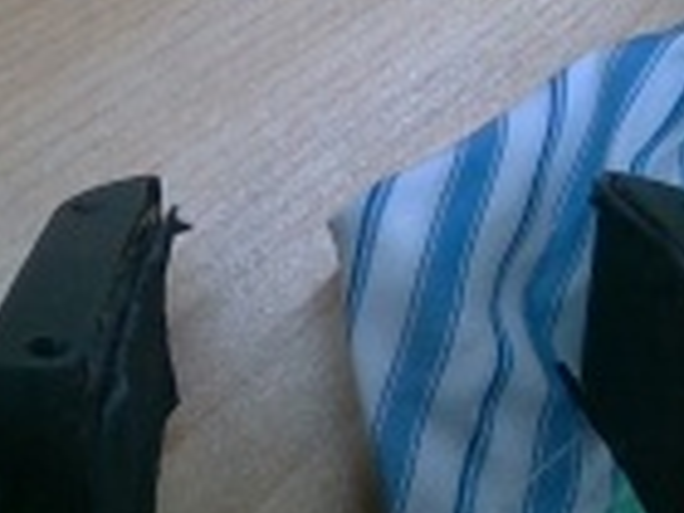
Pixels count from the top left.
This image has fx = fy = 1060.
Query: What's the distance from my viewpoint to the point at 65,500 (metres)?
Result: 0.071 m
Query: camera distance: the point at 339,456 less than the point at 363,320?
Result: no
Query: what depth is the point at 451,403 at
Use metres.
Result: 0.090 m
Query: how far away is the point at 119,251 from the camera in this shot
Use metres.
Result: 0.083 m
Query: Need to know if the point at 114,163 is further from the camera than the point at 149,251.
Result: yes
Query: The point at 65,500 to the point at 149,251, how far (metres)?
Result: 0.026 m
